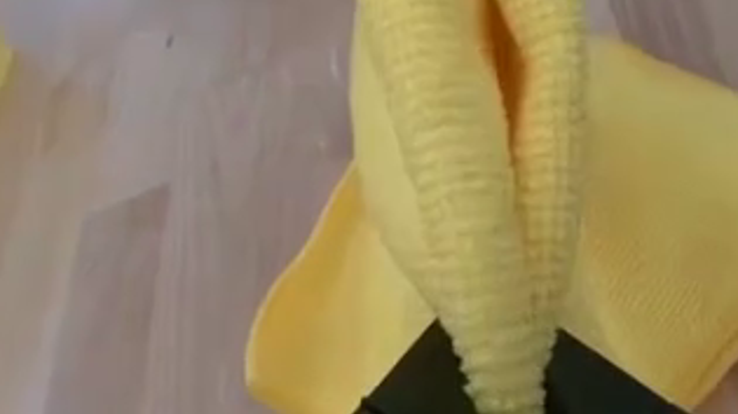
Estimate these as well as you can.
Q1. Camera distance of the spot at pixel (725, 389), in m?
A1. 0.176 metres

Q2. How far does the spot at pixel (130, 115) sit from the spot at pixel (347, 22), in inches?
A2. 4.6 inches

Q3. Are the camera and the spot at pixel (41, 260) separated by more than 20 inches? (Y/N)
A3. N

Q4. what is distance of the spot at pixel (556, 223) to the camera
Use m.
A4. 0.092 metres

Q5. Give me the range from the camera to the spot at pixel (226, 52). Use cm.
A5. 35.3 centimetres

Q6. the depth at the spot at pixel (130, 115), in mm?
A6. 365 millimetres

